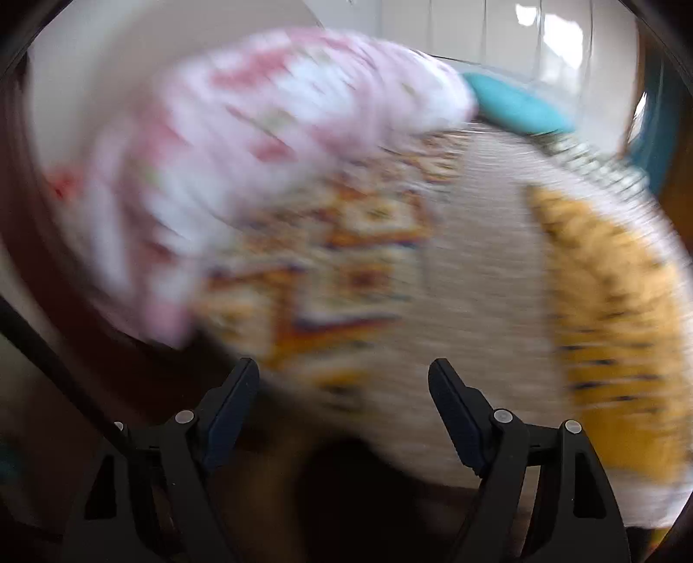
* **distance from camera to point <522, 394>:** 19 cm
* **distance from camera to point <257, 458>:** 17 cm
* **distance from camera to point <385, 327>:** 24 cm
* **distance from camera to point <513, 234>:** 35 cm
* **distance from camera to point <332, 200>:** 39 cm
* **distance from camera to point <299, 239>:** 33 cm
